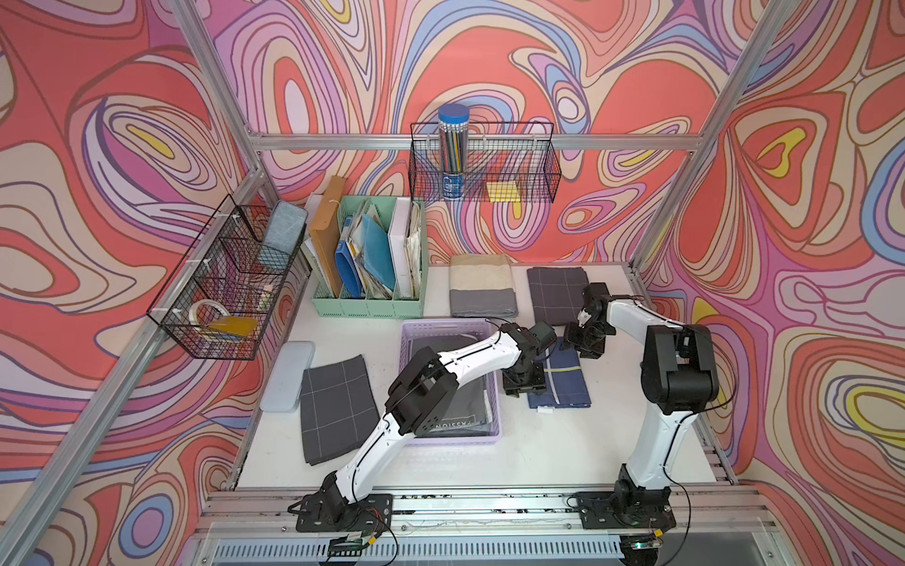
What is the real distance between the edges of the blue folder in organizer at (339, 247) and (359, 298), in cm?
18.7
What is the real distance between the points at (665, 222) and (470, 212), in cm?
61.6
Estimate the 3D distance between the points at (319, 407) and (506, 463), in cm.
49.2
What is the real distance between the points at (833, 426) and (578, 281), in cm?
67.2
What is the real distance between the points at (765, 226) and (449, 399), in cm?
76.9
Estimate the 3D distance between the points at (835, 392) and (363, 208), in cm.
110.8
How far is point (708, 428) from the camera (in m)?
0.915
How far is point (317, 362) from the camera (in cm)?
99.2
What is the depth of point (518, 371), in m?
0.789
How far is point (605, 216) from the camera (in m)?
1.121
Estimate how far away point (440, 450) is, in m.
0.833
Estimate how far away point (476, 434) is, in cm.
85.3
